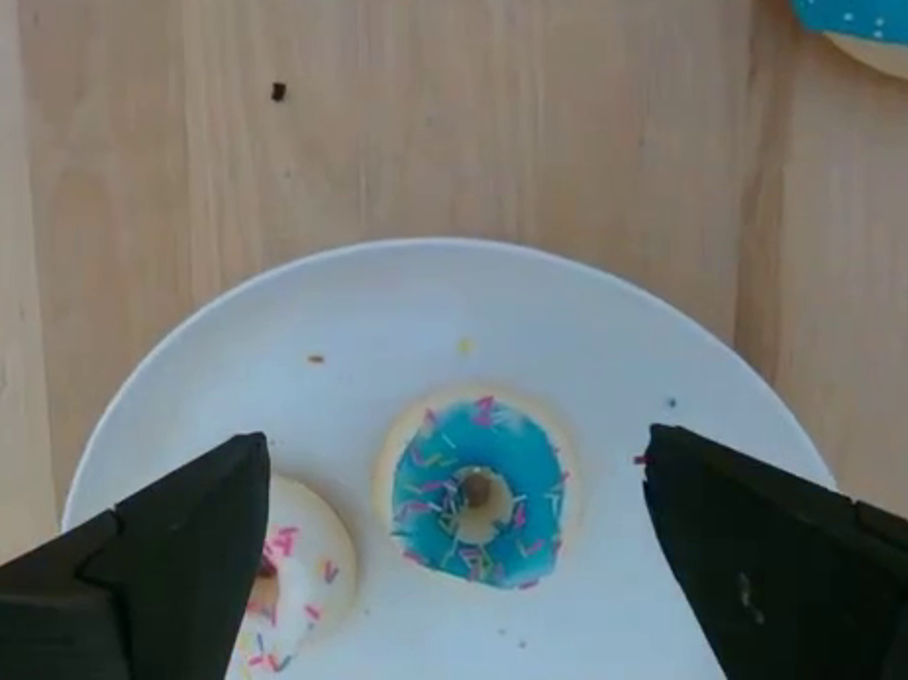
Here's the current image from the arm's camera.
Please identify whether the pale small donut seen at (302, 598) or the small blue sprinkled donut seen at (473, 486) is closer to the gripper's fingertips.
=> small blue sprinkled donut
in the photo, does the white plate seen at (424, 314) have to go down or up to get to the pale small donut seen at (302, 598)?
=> down
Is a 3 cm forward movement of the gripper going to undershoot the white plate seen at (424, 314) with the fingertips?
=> Yes.
